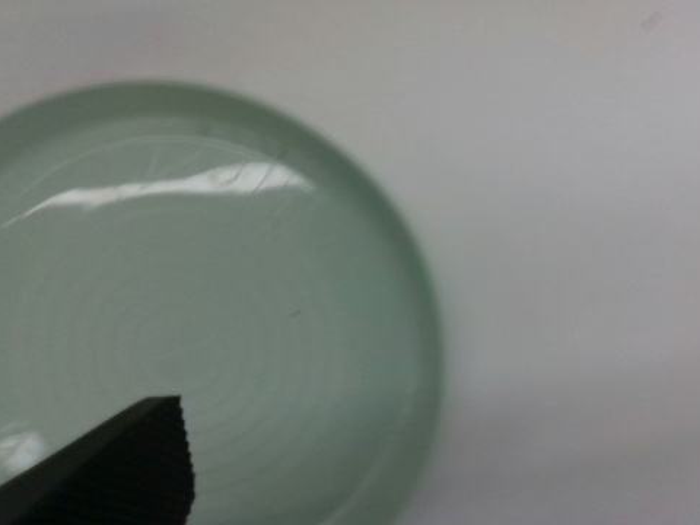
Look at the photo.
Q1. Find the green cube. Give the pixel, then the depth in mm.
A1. Not found.

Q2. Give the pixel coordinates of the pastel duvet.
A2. Pastel duvet not visible.

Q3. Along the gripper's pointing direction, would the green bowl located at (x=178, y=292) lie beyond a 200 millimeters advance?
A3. No.

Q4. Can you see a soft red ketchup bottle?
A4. No.

